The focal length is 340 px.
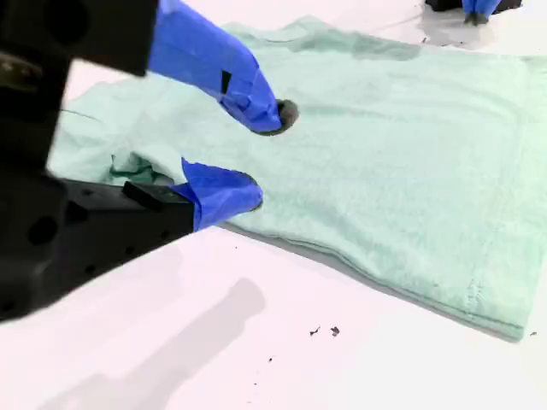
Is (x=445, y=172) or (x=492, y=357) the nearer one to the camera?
(x=492, y=357)

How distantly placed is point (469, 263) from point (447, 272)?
16 mm

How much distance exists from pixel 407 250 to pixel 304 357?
0.322ft

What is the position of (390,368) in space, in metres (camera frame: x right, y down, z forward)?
(0.065, 0.091, 0.191)

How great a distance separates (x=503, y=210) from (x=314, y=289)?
0.146 metres

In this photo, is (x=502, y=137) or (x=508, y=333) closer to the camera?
(x=508, y=333)

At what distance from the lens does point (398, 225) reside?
0.789 feet

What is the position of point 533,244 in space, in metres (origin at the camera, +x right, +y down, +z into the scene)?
(0.169, 0.023, 0.219)

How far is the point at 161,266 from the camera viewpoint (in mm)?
263

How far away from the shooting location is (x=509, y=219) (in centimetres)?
23.2

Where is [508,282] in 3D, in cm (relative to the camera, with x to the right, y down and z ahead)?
(14.5, 4.5, 20.8)

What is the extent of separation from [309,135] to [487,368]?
8.75 inches

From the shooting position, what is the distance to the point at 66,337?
0.232 meters

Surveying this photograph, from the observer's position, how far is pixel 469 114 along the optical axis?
30.0cm

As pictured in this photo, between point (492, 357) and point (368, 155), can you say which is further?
point (368, 155)

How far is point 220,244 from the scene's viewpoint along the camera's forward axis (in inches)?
10.63

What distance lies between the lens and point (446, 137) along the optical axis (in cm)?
28.6

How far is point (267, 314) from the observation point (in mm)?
224

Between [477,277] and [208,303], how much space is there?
17.8 centimetres

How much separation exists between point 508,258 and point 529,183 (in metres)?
0.071

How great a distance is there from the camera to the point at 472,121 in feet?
0.964
